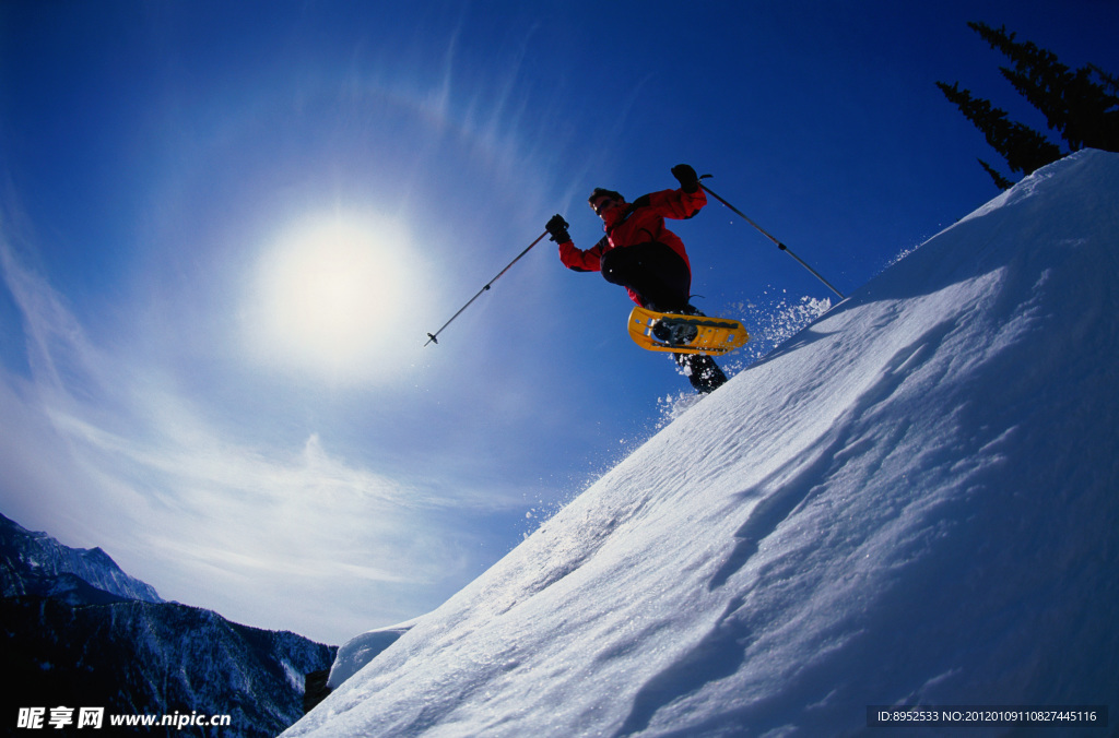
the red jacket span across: 50 cm
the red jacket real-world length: 79 cm
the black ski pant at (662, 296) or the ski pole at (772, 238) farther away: the ski pole
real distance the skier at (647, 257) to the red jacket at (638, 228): 19 cm
